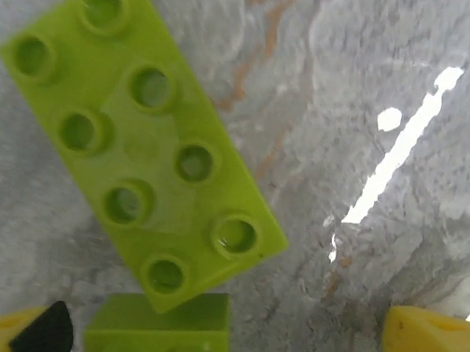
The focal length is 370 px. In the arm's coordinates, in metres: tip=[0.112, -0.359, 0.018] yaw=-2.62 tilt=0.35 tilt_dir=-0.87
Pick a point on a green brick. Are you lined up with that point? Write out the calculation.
Green brick: at (111, 88)
Going straight down, the gripper lands at: (223, 327)
Offset right in the image ≈ -0.020 m
Offset up in the image ≈ 0.057 m
Image right, in the arm's axes = (cos(yaw), sin(yaw)) = (cos(-2.62), sin(-2.62)) = (-0.867, -0.498)
Image up, in the arm's axes = (-sin(yaw), cos(yaw)) = (0.498, -0.867)
Move = offset right * image right + offset up * image up = -0.020 * (-0.867, -0.498) + 0.057 * (0.498, -0.867) = (0.046, -0.039) m
Goal = tip + move = (0.112, -0.359) + (0.046, -0.039) = (0.158, -0.398) m
Length of the move = sqrt(0.046^2 + (-0.039)^2) = 0.060 m
Lined up (within 0.02 m)? 0.060 >= 0.02, so no
